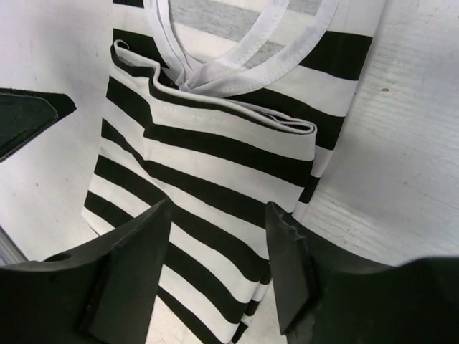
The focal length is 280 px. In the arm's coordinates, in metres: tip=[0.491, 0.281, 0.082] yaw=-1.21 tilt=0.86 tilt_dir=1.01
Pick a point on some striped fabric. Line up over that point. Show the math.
Striped fabric: at (230, 155)
Where the gripper would land: (263, 186)
Offset right in the image ≈ -0.024 m
Offset up in the image ≈ 0.019 m
Image right, in the arm's axes = (cos(yaw), sin(yaw)) = (cos(-1.21), sin(-1.21)) = (0.353, -0.936)
Image up, in the arm's axes = (-sin(yaw), cos(yaw)) = (0.936, 0.353)
Move = offset right · image right + offset up · image up = -0.024 · (0.353, -0.936) + 0.019 · (0.936, 0.353) = (0.009, 0.029) m
Goal = tip + move = (0.491, 0.281) + (0.009, 0.029) = (0.500, 0.310) m
Distance to move = √(0.009² + 0.029²) = 0.030 m
Already lined up (within 0.02 m)? 0.030 ≥ 0.02, so no
